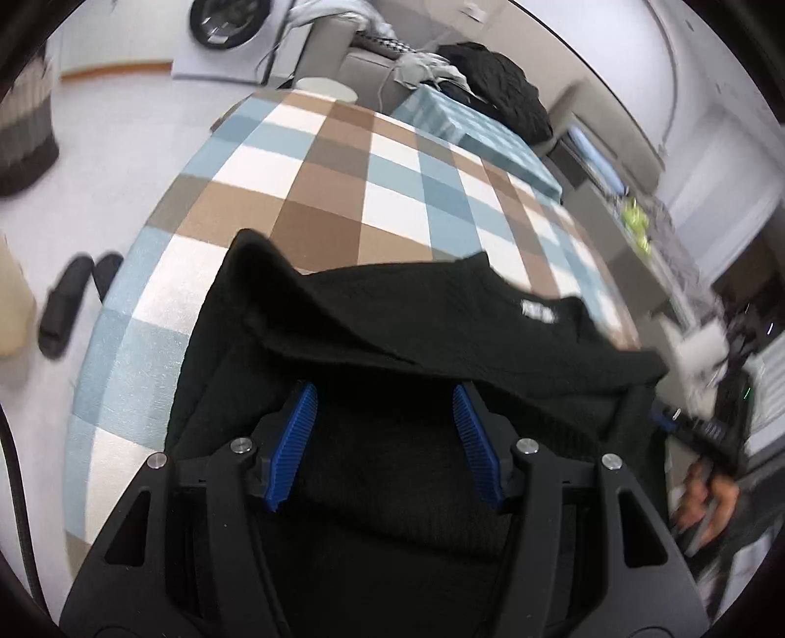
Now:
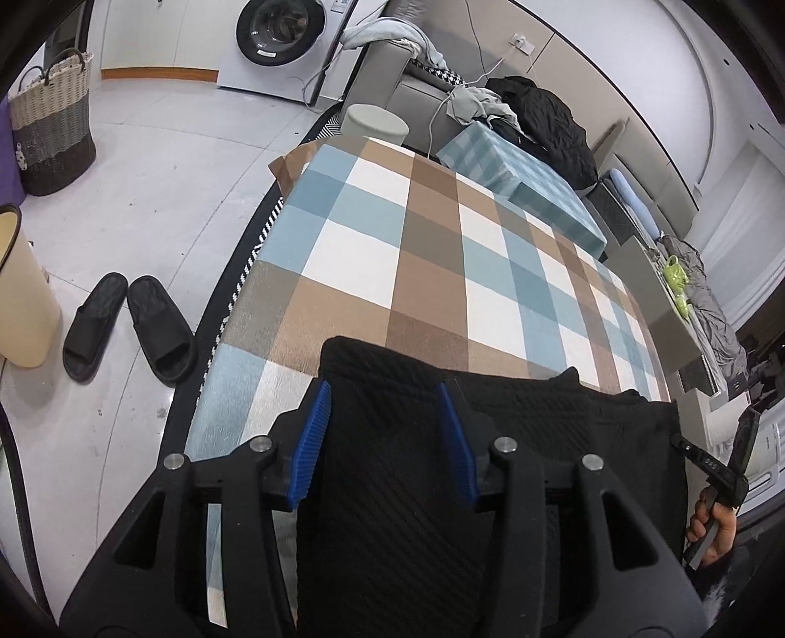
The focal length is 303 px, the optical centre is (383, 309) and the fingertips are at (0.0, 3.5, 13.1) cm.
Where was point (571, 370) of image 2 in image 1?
[481, 255]
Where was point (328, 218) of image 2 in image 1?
[243, 144]
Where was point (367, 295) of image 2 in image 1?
[265, 190]
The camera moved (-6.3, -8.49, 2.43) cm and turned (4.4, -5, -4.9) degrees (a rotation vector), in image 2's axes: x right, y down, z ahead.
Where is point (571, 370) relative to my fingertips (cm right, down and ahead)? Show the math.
Same point in image 1: (481, 255)
Lens distortion: too large to triangulate
Depth by eye ~ 25.7 cm
Right of the camera ~ 18.9 cm
Down from the camera ~ 6.2 cm
From the fingertips = (right, down, depth) - fingertips = (18.9, 6.2, 25.7) - (0.0, 3.5, 13.1) = (18.9, 2.7, 12.6) cm
Is that point where the fingertips would close? no
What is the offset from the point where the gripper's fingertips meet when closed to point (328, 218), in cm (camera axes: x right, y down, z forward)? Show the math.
Same point in image 1: (243, 144)
Lens distortion: too large to triangulate
Depth by eye ~ 26.8 cm
Right of the camera ~ -5.0 cm
Down from the camera ~ -8.4 cm
From the fingertips = (right, down, depth) - fingertips = (-5.0, -8.4, 26.8) - (0.0, 3.5, 13.1) = (-5.0, -11.9, 13.7) cm
Is that point where the fingertips would close? no
